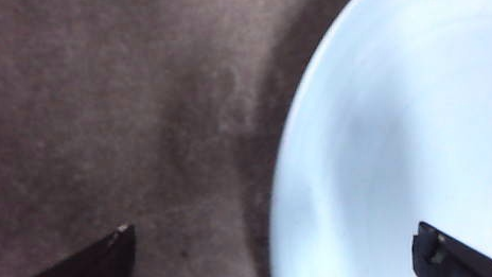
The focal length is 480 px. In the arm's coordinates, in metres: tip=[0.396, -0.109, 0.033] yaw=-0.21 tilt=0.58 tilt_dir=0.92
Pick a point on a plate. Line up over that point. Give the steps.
Plate: pixel (450, 104)
Going straight down, the gripper lands at: (253, 237)
Offset right in the image ~ 0.075 m
Offset up in the image ~ 0.049 m
Image right, in the arm's axes = (cos(yaw), sin(yaw)) = (cos(-0.21), sin(-0.21)) = (0.978, -0.208)
Image up, in the arm's axes = (-sin(yaw), cos(yaw)) = (0.208, 0.978)
Move = offset right * image right + offset up * image up = 0.075 * (0.978, -0.208) + 0.049 * (0.208, 0.978) = (0.084, 0.032) m
New position = tip + move = (0.396, -0.109) + (0.084, 0.032) = (0.480, -0.077) m
Length of the move = sqrt(0.084**2 + 0.032**2) = 0.090 m
Already lined up (within 0.02 m)? 0.090 >= 0.02, so no
